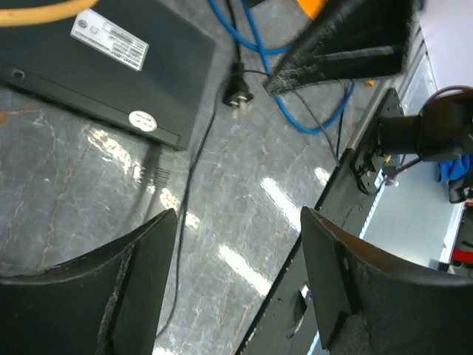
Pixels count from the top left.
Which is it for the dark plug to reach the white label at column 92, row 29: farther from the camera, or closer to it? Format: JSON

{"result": "closer"}

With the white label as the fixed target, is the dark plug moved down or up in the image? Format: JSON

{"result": "up"}

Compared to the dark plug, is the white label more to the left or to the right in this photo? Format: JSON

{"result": "left"}

